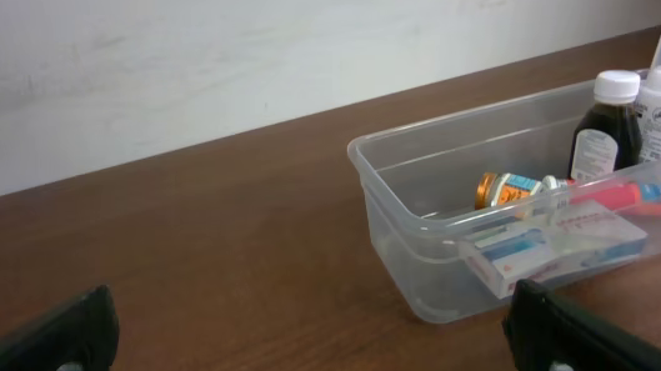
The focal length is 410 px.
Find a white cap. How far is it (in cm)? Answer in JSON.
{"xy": [616, 89], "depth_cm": 33.7}
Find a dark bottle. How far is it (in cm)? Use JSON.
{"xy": [607, 139], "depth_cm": 35.2}
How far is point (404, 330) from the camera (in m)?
0.29
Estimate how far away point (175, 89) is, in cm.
58.1
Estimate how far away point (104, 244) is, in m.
0.43
